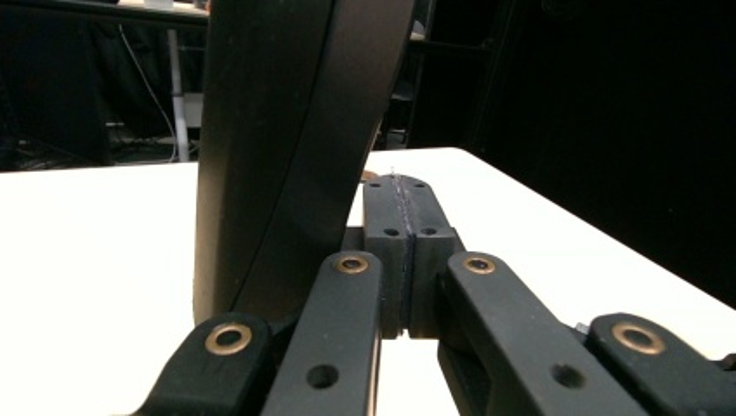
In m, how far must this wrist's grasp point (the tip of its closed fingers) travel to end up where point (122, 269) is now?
0.303

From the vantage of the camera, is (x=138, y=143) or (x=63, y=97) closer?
(x=63, y=97)

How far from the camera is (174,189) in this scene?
1.444ft

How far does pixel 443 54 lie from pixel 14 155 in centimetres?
169.0

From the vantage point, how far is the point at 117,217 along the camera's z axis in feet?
1.235

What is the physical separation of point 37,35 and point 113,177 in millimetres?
1300

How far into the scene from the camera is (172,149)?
191.1 cm

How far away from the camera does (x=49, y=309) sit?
271 mm

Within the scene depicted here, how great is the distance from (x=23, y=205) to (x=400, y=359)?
39.6 cm

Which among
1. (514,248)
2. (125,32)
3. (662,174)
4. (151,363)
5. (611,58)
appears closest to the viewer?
(151,363)

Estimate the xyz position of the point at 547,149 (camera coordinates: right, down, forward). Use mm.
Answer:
(658, -214, 1375)

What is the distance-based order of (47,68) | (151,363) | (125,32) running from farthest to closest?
(125,32) → (47,68) → (151,363)

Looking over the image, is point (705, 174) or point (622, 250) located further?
point (705, 174)

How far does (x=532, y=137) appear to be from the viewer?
56.50 inches

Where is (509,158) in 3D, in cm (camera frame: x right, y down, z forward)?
(58.5, -20.6, 155.7)

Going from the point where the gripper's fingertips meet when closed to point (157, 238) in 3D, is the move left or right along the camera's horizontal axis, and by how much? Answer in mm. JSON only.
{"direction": "left", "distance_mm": 212}

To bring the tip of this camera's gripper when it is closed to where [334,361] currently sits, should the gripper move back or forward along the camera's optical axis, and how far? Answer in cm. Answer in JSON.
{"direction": "back", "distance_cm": 6.0}

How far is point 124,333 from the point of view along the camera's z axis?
0.862 feet

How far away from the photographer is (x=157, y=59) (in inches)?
71.68

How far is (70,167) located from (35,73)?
36.4 cm

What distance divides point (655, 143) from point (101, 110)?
183.4 cm

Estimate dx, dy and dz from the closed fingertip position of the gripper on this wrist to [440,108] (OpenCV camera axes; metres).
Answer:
(0.284, -0.410, 1.425)

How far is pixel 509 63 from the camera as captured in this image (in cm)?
142.1

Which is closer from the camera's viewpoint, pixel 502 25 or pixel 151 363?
pixel 151 363

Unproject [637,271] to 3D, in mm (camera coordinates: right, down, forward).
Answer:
(309, 72, 428)

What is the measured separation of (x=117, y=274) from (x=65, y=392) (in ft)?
0.351

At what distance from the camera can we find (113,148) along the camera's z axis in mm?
1824
